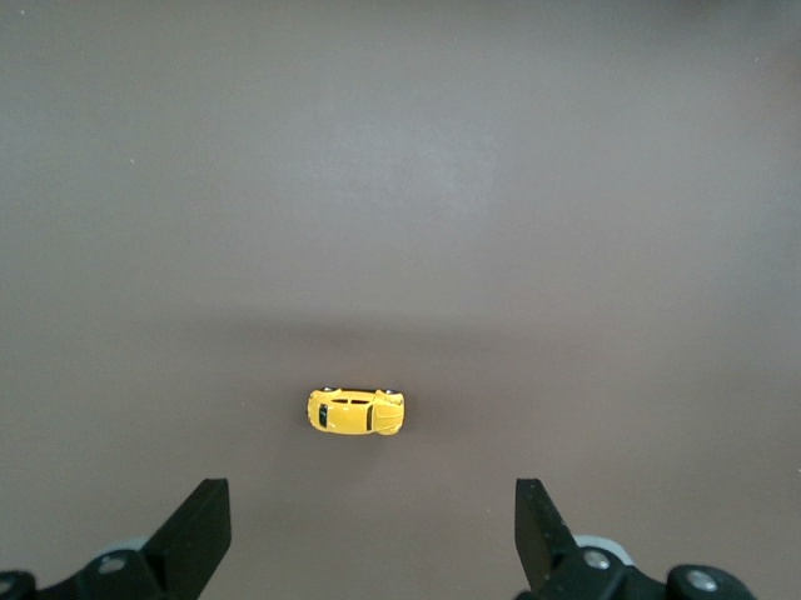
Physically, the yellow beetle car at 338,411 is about 0.104 meters in length.
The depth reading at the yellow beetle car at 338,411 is 0.510 meters.
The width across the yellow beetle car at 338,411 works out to 0.046 meters.
